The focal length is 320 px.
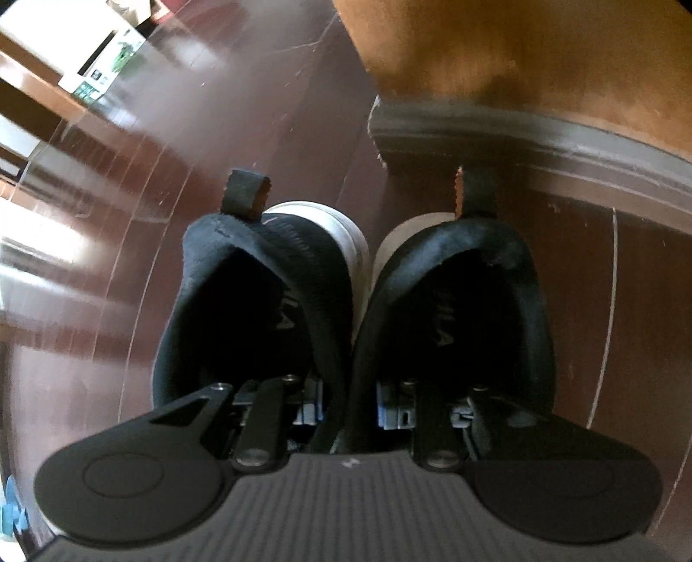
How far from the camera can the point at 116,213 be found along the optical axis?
0.475 m

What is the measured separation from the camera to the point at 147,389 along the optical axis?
340 millimetres

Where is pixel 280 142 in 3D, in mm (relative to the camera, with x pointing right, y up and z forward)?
(-74, 175, 347)

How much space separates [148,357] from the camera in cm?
35.0

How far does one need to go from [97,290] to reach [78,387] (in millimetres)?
182

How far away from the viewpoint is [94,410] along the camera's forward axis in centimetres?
38.3

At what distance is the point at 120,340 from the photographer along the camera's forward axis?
383 millimetres

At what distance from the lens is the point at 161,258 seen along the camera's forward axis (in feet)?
1.249

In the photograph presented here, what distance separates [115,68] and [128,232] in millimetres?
1136

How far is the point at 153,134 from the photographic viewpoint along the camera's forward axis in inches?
19.52

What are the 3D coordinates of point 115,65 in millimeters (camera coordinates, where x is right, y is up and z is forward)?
(-971, 961, 851)

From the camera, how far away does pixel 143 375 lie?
1.141ft

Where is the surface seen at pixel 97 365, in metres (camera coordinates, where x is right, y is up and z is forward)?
(-0.394, -0.117, 0.398)

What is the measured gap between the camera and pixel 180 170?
1.370 ft
